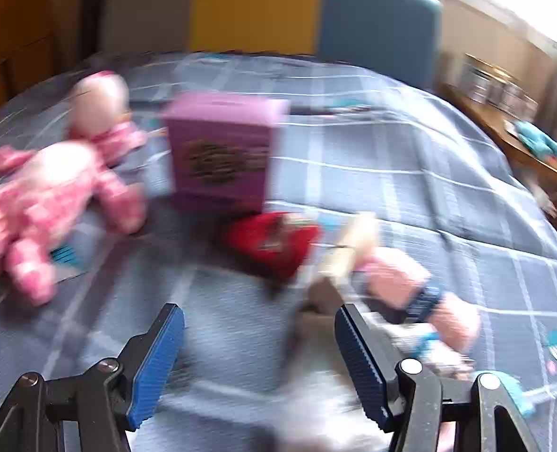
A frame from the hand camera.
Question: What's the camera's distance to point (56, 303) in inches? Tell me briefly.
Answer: About 7.8 in.

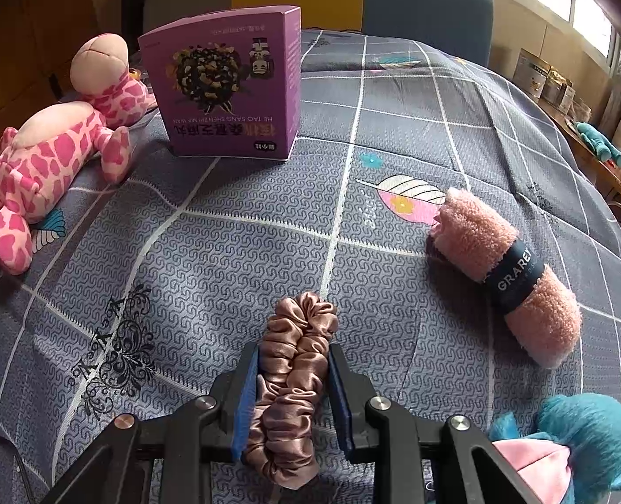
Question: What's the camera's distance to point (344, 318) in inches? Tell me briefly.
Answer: About 5.1 in.

